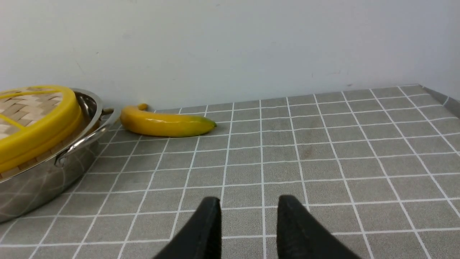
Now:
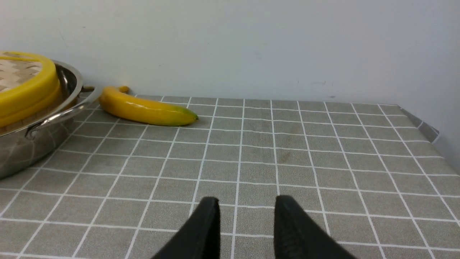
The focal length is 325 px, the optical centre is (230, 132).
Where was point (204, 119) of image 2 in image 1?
[222, 126]
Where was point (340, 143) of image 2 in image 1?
[362, 131]
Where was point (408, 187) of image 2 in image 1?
[439, 167]
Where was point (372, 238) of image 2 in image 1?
[406, 224]
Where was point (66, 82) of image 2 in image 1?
[86, 107]
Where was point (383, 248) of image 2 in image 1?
[419, 233]
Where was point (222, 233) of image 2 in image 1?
[253, 235]
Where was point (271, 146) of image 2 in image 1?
[292, 144]
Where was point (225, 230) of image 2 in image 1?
[255, 233]
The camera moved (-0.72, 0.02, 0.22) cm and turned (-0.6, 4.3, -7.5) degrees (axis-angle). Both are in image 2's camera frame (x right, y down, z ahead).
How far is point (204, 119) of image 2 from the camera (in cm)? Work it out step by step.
In image 1: (222, 126)
Lens distortion: small
With the camera's turn undone = (222, 126) rotated by (0.6, -4.3, 7.5) degrees = (199, 120)
Disparity in x = 199 - 204 = -5 px, too small to triangulate
Depth by eye ≈ 47.4 cm
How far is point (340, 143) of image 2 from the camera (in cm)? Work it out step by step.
In image 1: (362, 131)
Lens distortion: small
With the camera's turn undone = (362, 131) rotated by (0.6, -4.3, 7.5) degrees = (334, 143)
Disparity in x = 334 - 340 = -6 px, too small to triangulate
Depth by eye ≈ 42.2 cm
